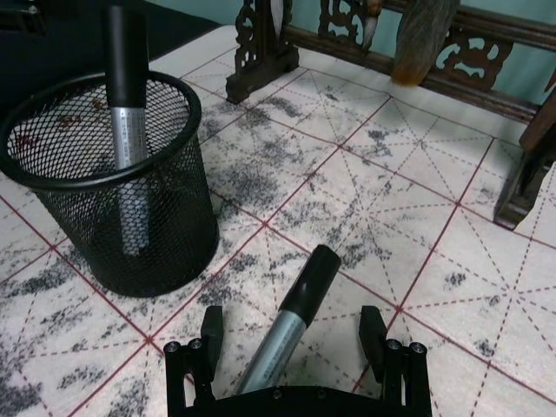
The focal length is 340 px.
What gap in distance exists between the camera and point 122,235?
0.163m

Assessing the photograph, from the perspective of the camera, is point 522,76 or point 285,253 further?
point 522,76

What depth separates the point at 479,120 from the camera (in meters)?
0.317

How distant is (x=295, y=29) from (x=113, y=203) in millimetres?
240

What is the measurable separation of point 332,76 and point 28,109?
28.8cm

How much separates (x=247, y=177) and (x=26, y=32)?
0.173 m

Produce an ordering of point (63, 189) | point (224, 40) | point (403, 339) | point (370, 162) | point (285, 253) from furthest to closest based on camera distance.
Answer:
point (224, 40) > point (370, 162) > point (285, 253) > point (403, 339) > point (63, 189)

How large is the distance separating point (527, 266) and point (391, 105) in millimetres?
186

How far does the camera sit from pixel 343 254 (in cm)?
22.2

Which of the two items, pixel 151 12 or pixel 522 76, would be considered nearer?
pixel 522 76

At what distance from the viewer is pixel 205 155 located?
0.287 metres

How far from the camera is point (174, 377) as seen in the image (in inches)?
4.92

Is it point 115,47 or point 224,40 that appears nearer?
point 115,47

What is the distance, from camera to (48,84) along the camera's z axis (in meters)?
0.363

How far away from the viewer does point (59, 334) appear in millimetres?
188

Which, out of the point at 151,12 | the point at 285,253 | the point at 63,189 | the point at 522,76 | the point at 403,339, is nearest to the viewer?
the point at 63,189

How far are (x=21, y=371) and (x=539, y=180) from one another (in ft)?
1.068

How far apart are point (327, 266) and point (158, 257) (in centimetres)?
9.5

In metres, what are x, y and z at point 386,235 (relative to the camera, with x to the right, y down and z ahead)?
(0.075, 0.018, 0.231)

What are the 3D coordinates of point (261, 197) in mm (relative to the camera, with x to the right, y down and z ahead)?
(-11, -8, 254)

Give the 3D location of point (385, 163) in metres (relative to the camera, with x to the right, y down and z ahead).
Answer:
(0.089, -0.036, 0.277)

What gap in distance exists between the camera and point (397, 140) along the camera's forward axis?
0.297m

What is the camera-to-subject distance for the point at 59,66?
0.389 meters
